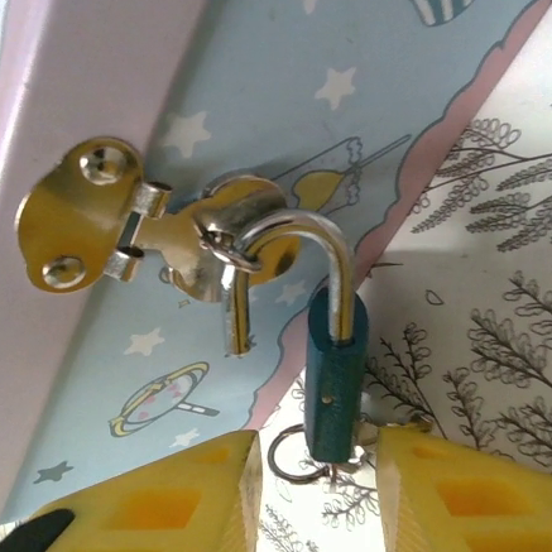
Q: Suppose a light puff of air blows the teal padlock located at (335, 378) slightly toward the camera's right. Do the teal padlock located at (335, 378) and the brass hasp located at (145, 220) end up further apart or closer together?
A: further apart
Q: When passing the brass hasp located at (145, 220) over to the teal padlock located at (335, 378), does the object travel leftward in the photo?
A: no
